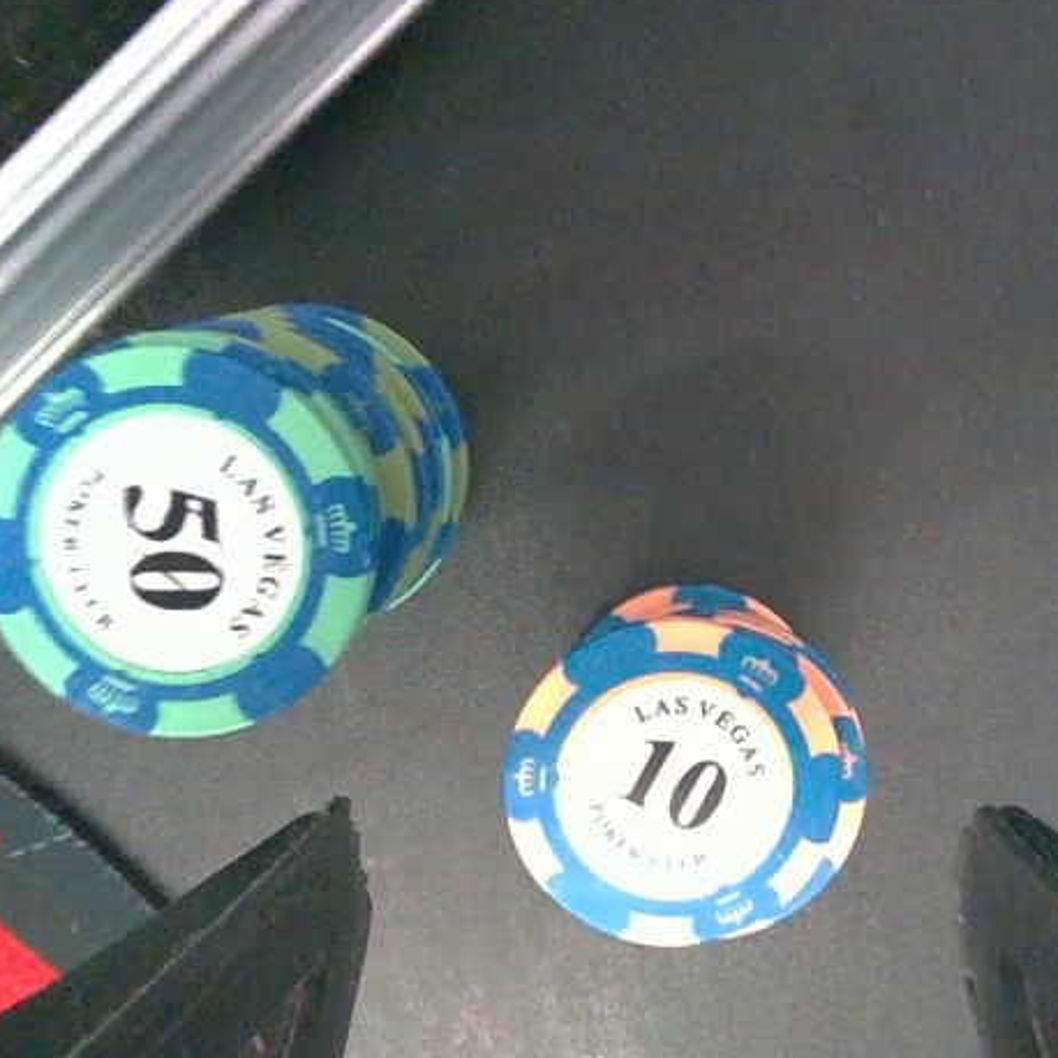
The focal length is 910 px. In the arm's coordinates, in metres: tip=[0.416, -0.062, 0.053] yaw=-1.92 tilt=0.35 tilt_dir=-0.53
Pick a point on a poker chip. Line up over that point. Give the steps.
Poker chip: at (687, 754)
Going straight down, the gripper lands at: (655, 821)
Gap right in the image ~ 0.003 m
Gap up in the image ~ 0.009 m
Image right, in the arm's axes = (cos(yaw), sin(yaw)) = (cos(-1.92), sin(-1.92)) = (-0.342, -0.940)
Image up, in the arm's axes = (-sin(yaw), cos(yaw)) = (0.940, -0.342)
Move = gap right * image right + gap up * image up = 0.003 * (-0.342, -0.940) + 0.009 * (0.940, -0.342) = (0.007, -0.006) m
Target = tip + move = (0.416, -0.062) + (0.007, -0.006) = (0.423, -0.068) m
Length of the move = sqrt(0.007**2 + (-0.006)**2) = 0.009 m
Lined up before the move (within 0.02 m)? 0.009 < 0.02, so yes
